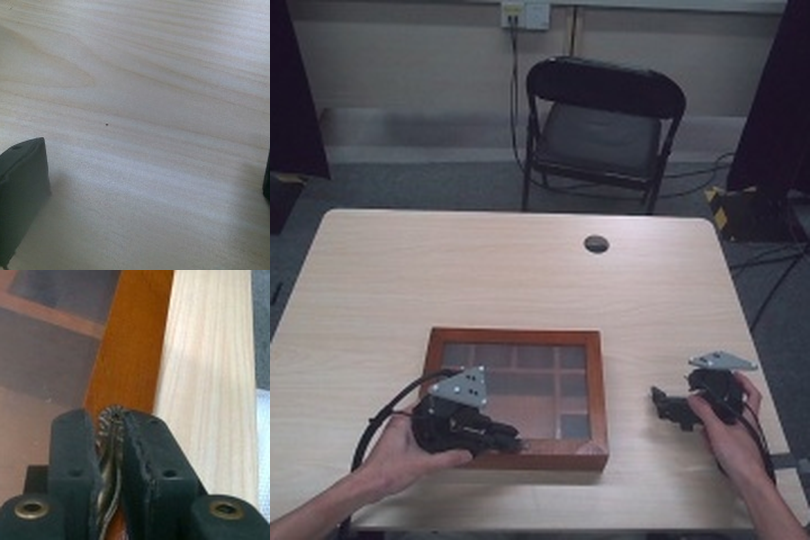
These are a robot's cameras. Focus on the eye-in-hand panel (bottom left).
The point at x=231, y=463 is how far from the camera?
about 22 cm
How far from the camera would you say the point at x=53, y=522 is?
about 7 cm
What is the distance between the camera and the point at x=227, y=512?
about 8 cm
Work out how far the point at x=257, y=295 is from the camera's viewpoint.
about 156 cm
Give me the depth of the point at x=193, y=291.
about 28 cm
Find the distance between the point at x=180, y=363 and the camera.
about 24 cm
How far does the camera sit from the point at x=235, y=407?
about 24 cm
